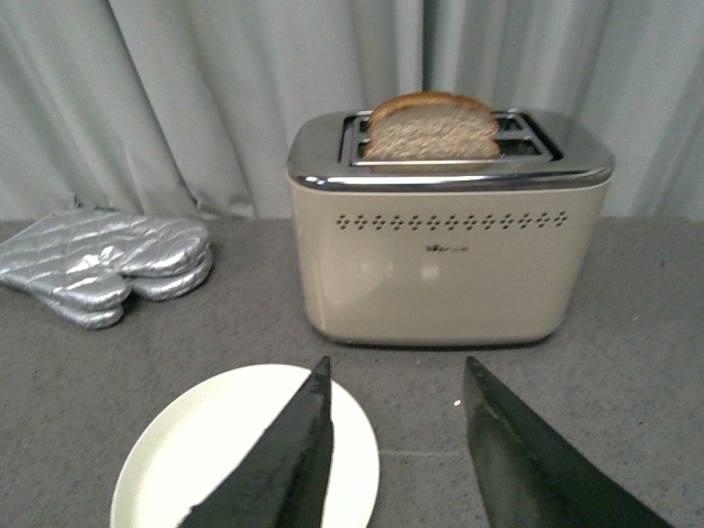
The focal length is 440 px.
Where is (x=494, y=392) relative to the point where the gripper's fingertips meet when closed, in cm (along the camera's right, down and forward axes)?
(2.0, 0.1, -1.5)

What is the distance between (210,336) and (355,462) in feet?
0.69

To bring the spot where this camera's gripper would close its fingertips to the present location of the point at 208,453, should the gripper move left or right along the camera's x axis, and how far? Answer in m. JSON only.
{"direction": "left", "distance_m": 0.123}

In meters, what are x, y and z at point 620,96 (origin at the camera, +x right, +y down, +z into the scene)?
(0.329, -0.212, 0.532)

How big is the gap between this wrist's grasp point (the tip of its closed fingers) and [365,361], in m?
0.32

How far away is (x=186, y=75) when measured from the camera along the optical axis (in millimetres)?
503

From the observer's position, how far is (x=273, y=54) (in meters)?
0.49

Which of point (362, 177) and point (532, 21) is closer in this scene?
point (362, 177)

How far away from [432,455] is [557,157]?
0.820 feet

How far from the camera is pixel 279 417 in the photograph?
0.08 m

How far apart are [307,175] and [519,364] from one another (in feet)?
0.85

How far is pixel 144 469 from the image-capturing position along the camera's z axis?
332mm

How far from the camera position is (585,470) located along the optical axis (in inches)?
2.60

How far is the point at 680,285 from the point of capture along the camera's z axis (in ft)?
1.59

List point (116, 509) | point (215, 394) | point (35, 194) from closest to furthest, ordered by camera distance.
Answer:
point (116, 509), point (215, 394), point (35, 194)

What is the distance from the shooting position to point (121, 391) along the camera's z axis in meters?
0.41

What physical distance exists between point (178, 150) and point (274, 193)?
136 millimetres

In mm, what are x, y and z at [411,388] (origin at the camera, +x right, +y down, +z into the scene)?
(52, 106, 388)

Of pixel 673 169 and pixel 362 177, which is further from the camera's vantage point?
pixel 673 169

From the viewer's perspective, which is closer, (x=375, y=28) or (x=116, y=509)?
(x=116, y=509)

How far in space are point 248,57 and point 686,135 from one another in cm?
54.9

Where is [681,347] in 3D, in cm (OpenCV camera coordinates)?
(31.3, 7.4, 41.2)

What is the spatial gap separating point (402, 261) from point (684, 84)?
1.365 feet

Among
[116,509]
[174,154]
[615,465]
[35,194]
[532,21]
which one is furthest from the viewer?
[35,194]

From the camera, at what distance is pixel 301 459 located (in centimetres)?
6.9

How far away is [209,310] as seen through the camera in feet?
1.59

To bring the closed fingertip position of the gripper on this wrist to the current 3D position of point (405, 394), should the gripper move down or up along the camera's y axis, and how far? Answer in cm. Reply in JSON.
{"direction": "down", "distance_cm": 8.7}
